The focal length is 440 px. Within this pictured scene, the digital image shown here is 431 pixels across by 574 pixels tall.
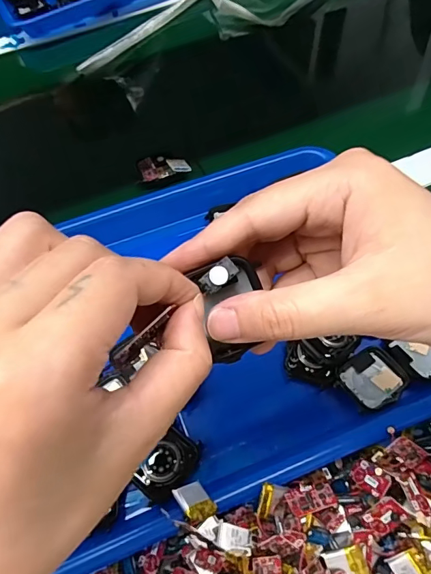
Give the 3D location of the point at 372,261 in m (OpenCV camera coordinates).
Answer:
(0.053, -0.009, 0.150)

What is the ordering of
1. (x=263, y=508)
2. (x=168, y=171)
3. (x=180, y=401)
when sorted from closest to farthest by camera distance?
(x=180, y=401), (x=263, y=508), (x=168, y=171)

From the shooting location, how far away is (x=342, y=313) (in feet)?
0.485

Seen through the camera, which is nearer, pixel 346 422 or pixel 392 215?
pixel 392 215

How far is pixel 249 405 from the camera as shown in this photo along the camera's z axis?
0.306 m

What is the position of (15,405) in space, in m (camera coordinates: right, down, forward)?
(-0.043, 0.026, 0.096)

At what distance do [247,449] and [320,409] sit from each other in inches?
2.19

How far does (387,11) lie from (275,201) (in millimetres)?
1871

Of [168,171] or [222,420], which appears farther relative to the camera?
[168,171]

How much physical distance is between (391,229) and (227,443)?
19.6 centimetres

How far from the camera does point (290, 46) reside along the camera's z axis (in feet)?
5.998

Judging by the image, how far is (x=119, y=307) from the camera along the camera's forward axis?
120mm

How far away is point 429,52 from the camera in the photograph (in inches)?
35.10

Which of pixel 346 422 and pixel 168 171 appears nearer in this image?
pixel 346 422

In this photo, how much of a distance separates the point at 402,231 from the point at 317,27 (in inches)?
75.33

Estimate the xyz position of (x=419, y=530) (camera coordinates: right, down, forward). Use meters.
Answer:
(0.121, 0.144, 0.261)

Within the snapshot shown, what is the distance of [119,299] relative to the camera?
120mm

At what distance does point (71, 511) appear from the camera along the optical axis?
123 millimetres

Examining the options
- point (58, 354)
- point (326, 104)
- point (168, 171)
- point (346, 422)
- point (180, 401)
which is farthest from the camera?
point (326, 104)

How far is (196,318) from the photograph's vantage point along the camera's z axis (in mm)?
152

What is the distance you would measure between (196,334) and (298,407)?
0.177 meters

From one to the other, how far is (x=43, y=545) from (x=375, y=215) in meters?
0.144

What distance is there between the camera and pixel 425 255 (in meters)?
0.147
